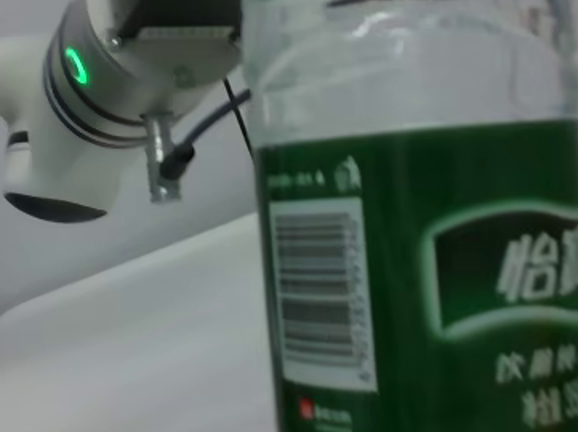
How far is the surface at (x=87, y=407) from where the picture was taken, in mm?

586 mm

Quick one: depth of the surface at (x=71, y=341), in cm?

66.9 cm

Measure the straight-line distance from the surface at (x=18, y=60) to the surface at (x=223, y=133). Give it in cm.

37.8 cm

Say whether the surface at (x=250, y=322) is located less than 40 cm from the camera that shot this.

No

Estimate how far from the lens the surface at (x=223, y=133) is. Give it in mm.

766 mm

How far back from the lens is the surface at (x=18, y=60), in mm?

393 mm

